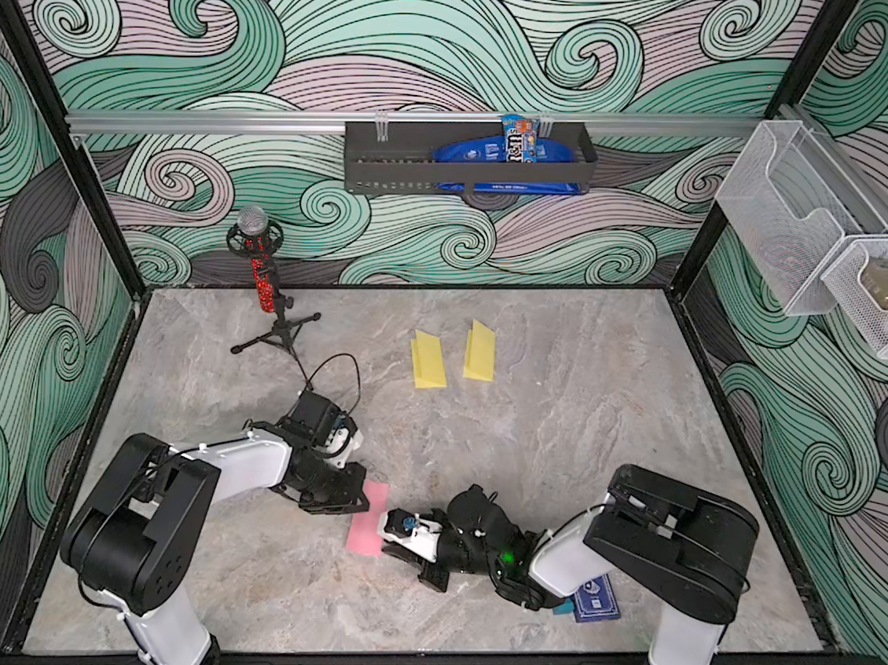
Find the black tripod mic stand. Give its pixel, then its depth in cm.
(262, 238), 97.7 cm
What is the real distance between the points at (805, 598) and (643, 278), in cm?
66.5
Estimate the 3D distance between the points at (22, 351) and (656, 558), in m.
0.91
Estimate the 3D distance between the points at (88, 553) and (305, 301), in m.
0.78
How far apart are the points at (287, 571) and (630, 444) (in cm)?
61.1
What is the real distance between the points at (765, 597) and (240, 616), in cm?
75.9
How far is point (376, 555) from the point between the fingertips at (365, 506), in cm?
8.1
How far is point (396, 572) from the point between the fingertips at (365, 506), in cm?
11.2
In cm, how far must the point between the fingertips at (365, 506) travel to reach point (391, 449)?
11.4
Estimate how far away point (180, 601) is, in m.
0.57
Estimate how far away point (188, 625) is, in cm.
60.8
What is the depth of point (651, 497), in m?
0.53
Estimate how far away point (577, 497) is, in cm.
93.1
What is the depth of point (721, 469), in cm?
96.2
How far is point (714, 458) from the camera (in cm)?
97.4
